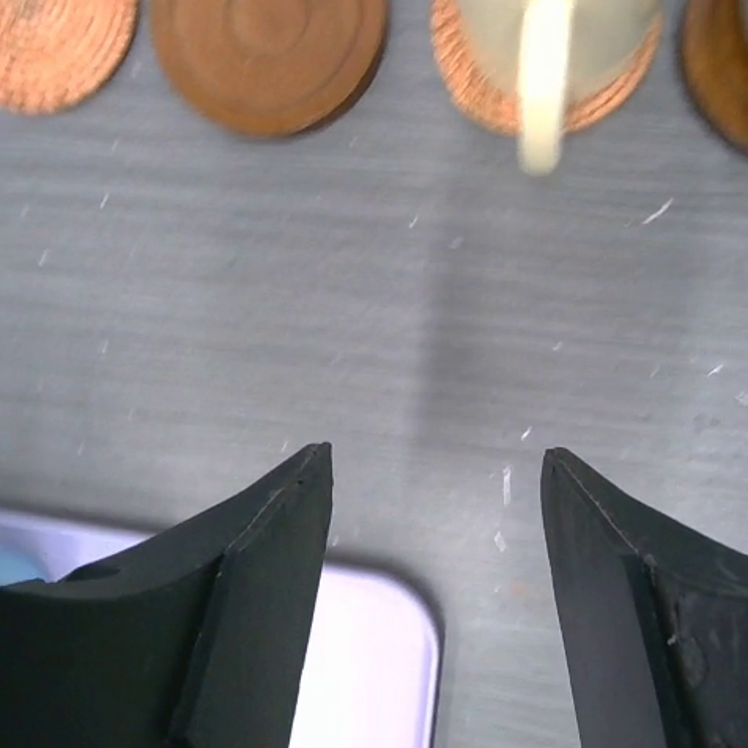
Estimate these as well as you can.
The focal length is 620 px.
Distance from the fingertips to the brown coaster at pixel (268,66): 21.8 cm.
